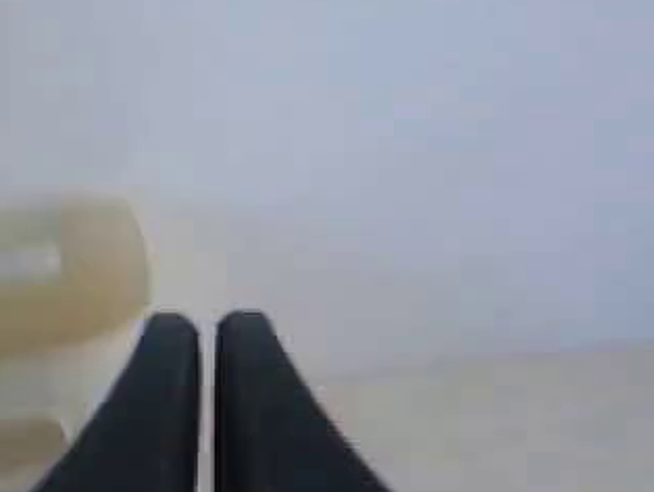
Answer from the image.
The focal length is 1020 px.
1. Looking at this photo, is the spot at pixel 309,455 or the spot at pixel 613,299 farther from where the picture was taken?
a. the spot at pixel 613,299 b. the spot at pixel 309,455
a.
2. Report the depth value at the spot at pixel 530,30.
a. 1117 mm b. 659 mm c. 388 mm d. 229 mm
b.
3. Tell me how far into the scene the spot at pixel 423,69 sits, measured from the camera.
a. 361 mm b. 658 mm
b.
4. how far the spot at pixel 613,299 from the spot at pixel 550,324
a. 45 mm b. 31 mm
a.
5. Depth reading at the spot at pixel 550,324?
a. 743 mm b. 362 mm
a.
